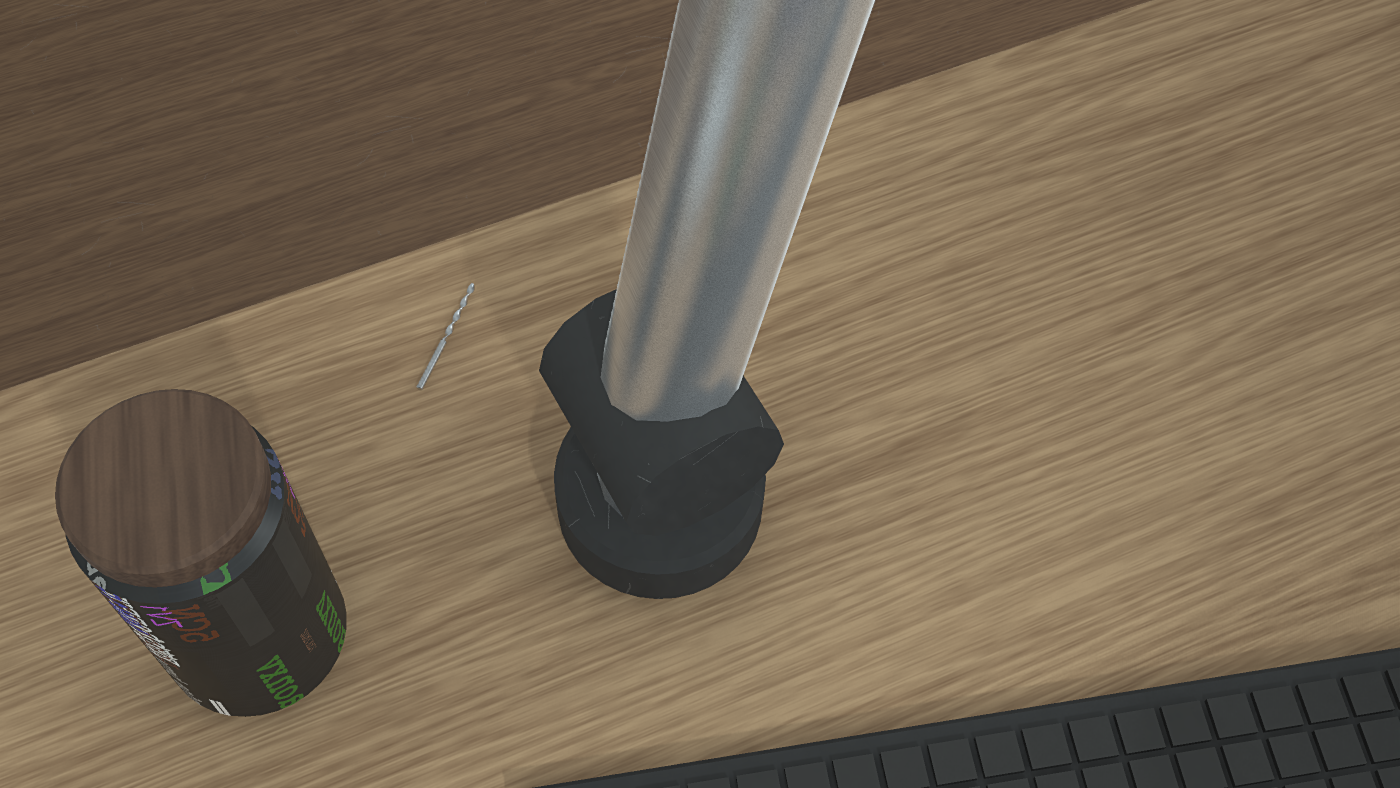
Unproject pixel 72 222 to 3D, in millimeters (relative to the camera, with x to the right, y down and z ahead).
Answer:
(-733, -200, 1855)

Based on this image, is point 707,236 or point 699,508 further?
point 699,508

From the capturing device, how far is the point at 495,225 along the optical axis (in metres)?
0.752

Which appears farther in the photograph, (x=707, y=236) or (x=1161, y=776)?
(x=1161, y=776)

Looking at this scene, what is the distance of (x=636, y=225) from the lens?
50.4 cm

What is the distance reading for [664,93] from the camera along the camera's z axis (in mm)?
456

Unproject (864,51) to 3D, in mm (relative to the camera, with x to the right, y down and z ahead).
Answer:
(208, -433, 2006)

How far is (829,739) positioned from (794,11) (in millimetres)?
333

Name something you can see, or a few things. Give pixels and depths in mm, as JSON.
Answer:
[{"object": "jar", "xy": [202, 550], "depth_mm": 509}]

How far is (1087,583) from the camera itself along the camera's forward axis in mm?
671

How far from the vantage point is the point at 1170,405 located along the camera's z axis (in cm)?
71.3

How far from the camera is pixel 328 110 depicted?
6.371ft

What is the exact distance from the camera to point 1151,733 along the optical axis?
24.54 inches

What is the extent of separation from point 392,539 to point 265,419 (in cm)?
8.3

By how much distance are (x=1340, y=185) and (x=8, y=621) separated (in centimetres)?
63.9

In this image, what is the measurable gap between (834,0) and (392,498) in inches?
14.05

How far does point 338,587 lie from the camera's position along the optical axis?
645 millimetres

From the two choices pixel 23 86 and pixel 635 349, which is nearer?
pixel 635 349
